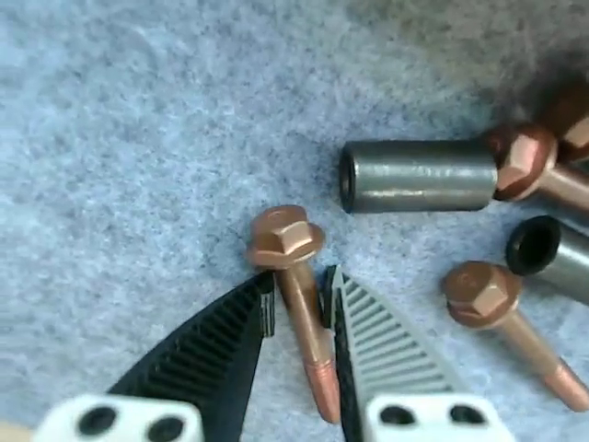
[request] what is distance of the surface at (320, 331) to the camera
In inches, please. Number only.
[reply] 4.7
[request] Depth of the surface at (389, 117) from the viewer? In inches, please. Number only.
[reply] 4.1
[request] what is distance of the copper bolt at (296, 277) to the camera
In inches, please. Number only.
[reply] 4.5
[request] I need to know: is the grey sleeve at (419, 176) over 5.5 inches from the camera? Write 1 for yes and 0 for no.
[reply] 0
